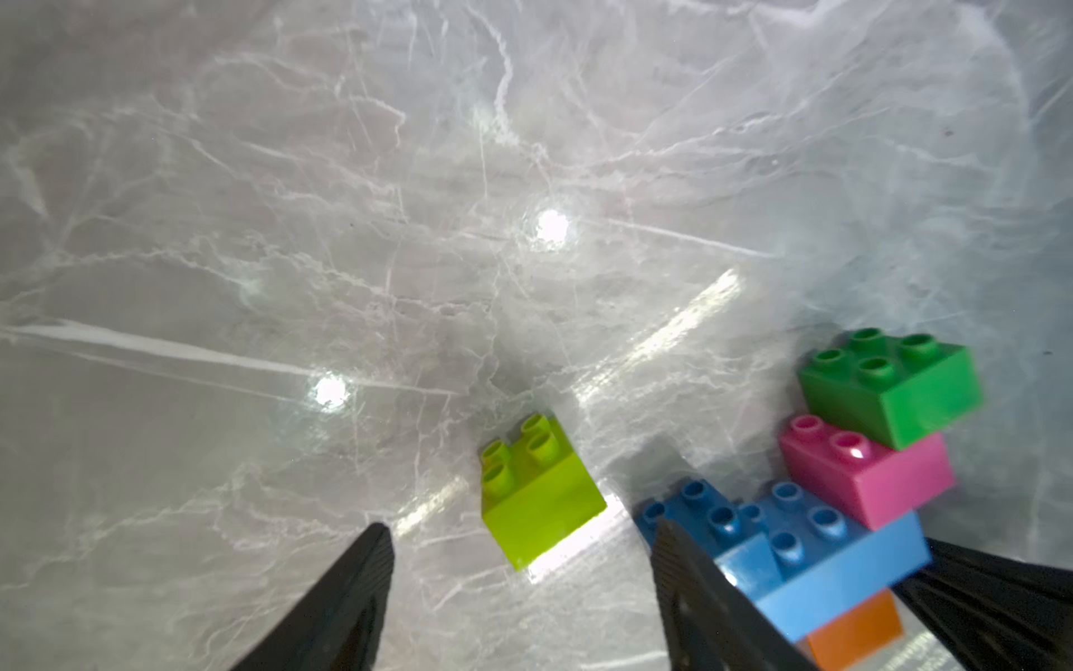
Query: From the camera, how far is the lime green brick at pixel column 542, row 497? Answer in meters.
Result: approximately 0.108 meters
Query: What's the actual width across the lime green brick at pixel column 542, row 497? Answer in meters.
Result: approximately 0.032 meters
